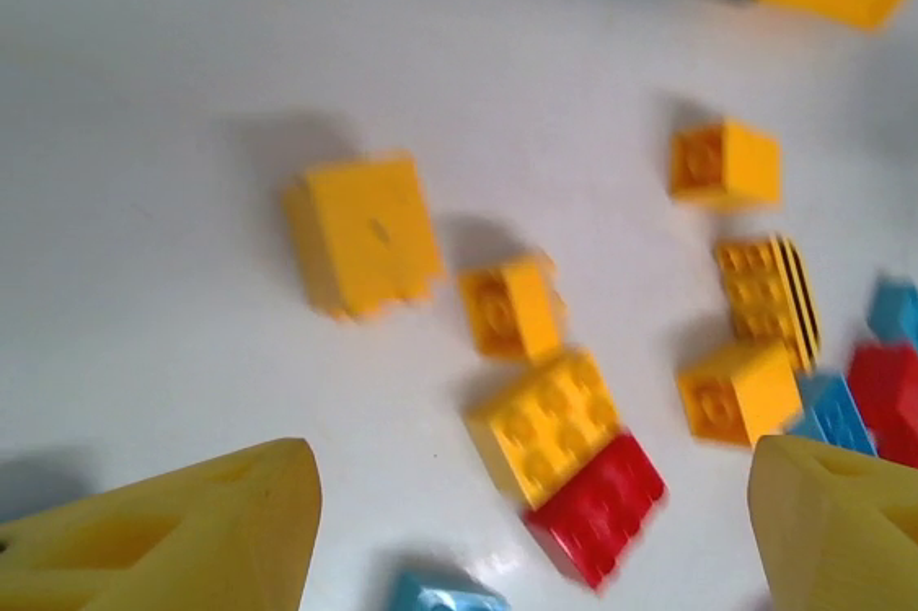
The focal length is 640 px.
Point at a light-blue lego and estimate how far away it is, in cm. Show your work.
Pixel: (429, 595)
Edges: (392, 597), (499, 597)
Size in the image = 499 - 392 = 107 px
Physical size ≈ 3.3 cm
Distance from the camera = focal length × physical size / size in the image = 640 × 3.3 / 107 = 19.7 cm
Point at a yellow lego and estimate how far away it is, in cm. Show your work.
Pixel: (548, 424)
Edges: (487, 469), (607, 388)
Size in the image = √((607 - 487)² + (469 - 388)²) = 145 px
Physical size ≈ 5.1 cm
Distance from the camera = focal length × physical size / size in the image = 640 × 5.1 / 145 = 22.5 cm
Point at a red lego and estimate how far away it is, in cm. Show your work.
Pixel: (584, 527)
Edges: (551, 561), (657, 471)
Size in the image = √((657 - 551)² + (561 - 471)²) = 139 px
Physical size ≈ 5.0 cm
Distance from the camera = focal length × physical size / size in the image = 640 × 5.0 / 139 = 23.0 cm
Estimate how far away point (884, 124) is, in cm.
41.8
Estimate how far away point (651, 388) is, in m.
0.272
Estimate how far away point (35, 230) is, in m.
0.160
